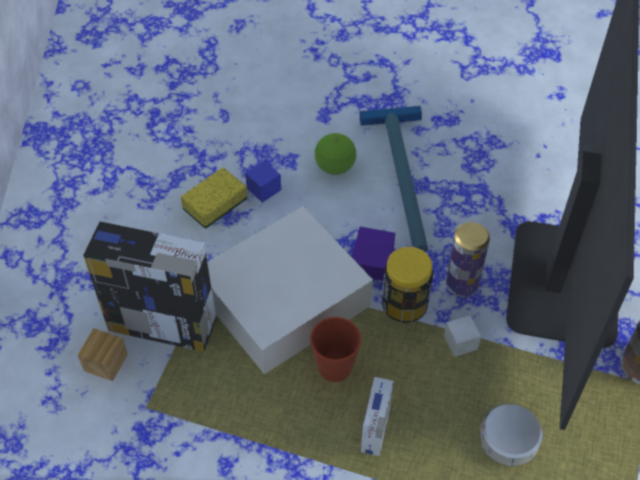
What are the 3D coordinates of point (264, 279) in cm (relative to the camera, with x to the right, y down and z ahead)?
(-8.4, 6.0, 149.1)

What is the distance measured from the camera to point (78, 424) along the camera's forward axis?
142.8cm

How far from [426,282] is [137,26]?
855 millimetres

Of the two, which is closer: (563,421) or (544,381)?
(563,421)

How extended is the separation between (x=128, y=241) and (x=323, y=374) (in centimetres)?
34.7

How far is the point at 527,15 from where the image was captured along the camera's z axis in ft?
6.425

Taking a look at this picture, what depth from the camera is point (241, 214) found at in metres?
1.658

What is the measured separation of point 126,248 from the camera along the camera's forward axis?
4.477ft

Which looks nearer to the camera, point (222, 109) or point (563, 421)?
point (563, 421)

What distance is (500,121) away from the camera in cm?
178.6

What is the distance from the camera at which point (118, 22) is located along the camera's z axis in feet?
6.385

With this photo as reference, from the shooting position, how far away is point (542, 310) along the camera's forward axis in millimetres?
1532

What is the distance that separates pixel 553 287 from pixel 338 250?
34.3 centimetres

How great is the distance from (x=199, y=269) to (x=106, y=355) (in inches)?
7.99

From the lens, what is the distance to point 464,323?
1.484 meters

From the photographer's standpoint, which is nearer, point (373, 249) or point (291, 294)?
point (291, 294)

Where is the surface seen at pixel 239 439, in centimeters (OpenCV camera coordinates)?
(-11.6, 28.7, 141.4)
